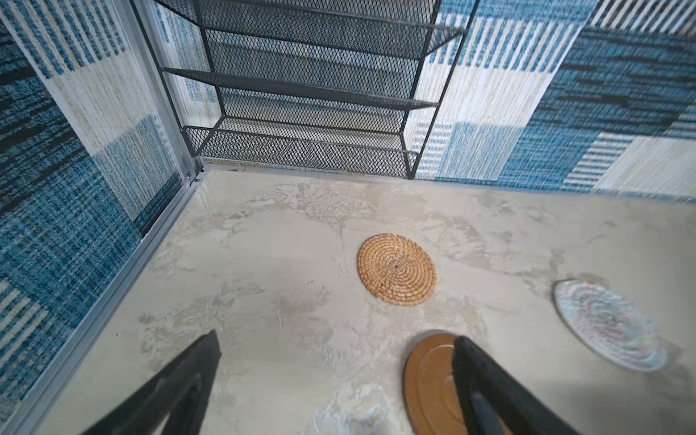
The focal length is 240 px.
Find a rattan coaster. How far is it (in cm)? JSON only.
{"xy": [395, 265], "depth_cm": 33.5}
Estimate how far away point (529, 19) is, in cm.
35.1
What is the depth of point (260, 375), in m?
0.24
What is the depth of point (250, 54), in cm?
38.1
